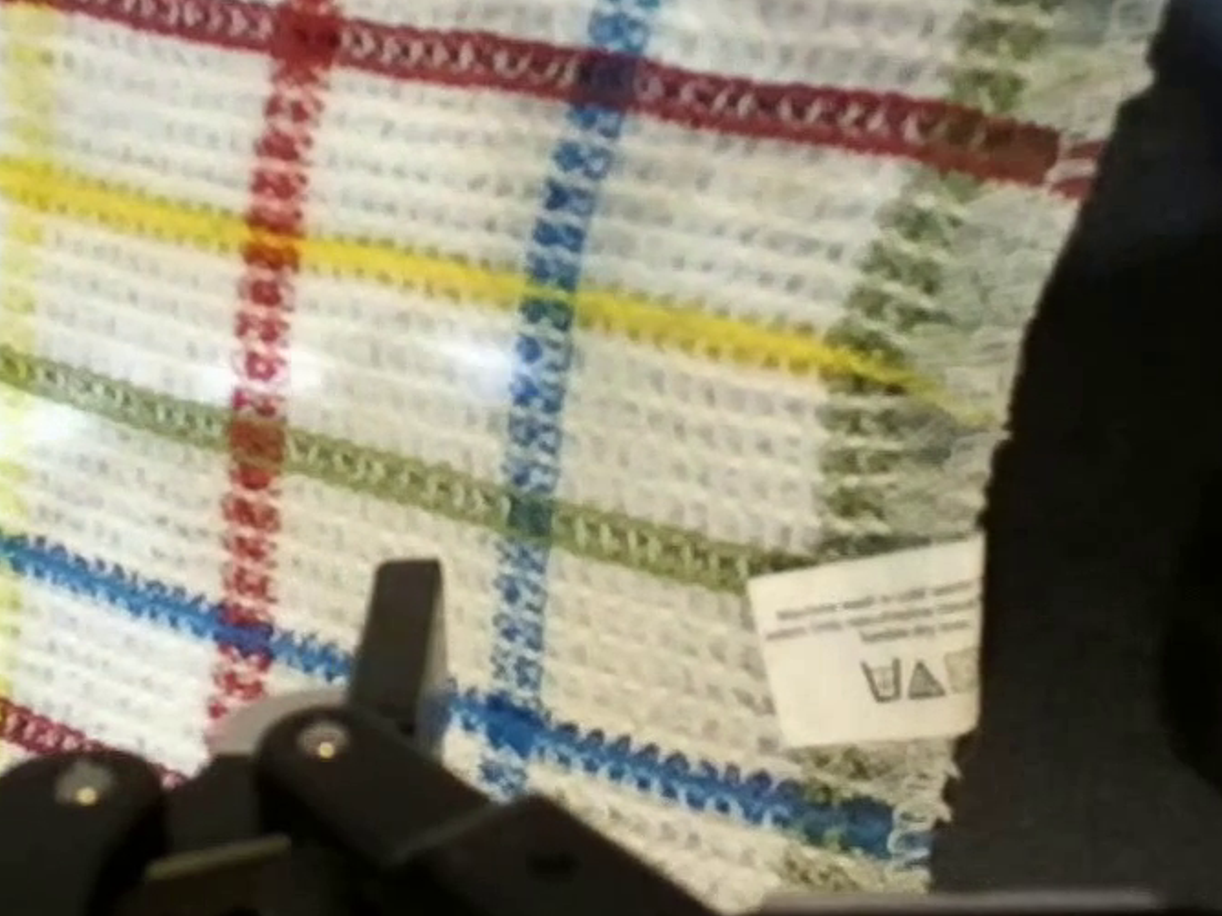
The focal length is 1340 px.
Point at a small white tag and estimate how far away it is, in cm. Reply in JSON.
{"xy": [869, 623], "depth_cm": 16.2}
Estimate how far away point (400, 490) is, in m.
0.185
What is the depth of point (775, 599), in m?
0.167
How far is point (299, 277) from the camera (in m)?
0.184
